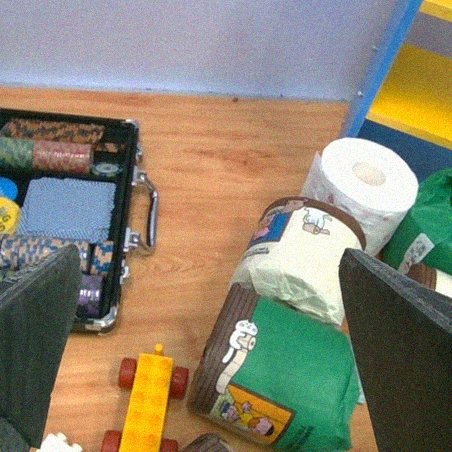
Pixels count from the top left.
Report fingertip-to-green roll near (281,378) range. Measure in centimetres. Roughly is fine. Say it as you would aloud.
Twenty-four centimetres.
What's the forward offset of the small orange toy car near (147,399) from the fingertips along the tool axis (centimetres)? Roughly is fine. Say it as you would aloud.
Three centimetres.
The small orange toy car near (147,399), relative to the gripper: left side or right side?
Left.
